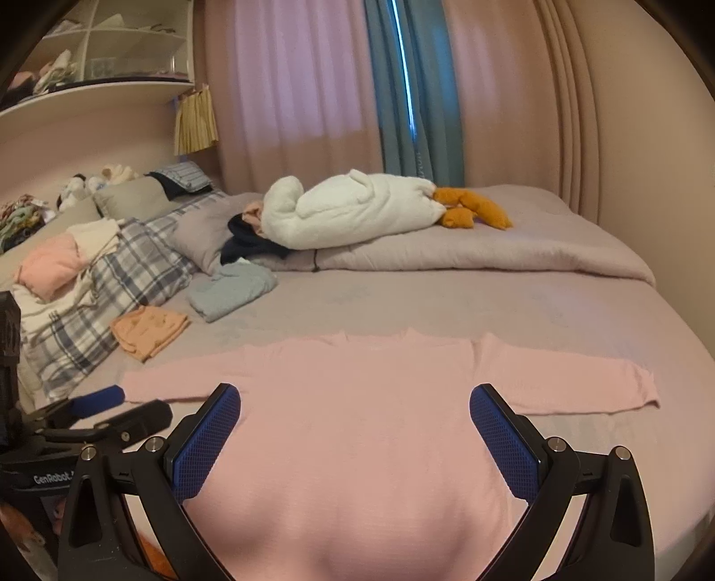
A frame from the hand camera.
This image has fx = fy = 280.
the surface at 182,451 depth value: 0.064 m.
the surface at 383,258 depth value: 0.719 m.
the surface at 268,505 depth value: 0.246 m.
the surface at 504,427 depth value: 0.081 m.
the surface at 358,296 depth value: 0.641 m.
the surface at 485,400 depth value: 0.100 m.
